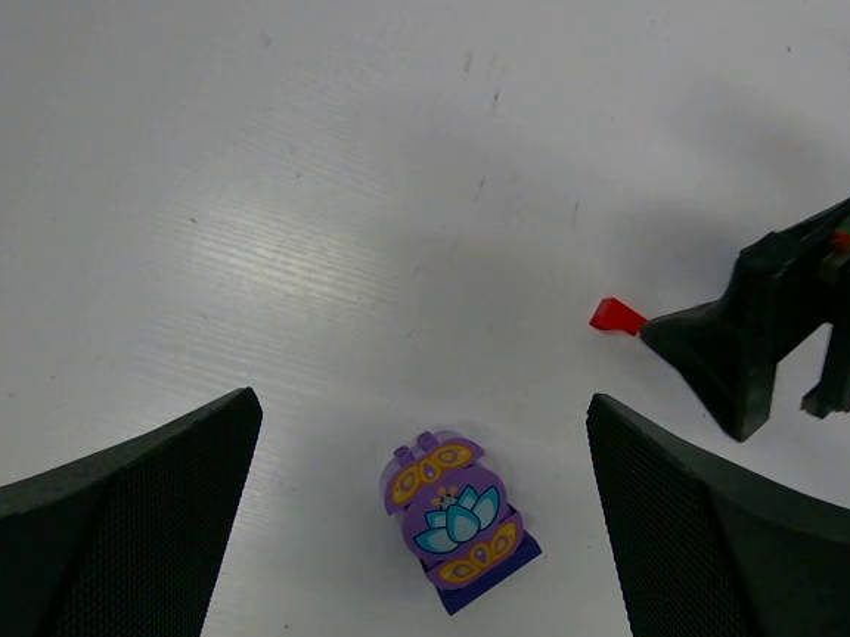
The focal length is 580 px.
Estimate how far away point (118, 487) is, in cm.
8.8
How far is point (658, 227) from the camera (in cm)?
38.3
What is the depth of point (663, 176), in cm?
38.4
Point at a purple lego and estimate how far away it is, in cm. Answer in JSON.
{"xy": [470, 541], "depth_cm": 32.2}
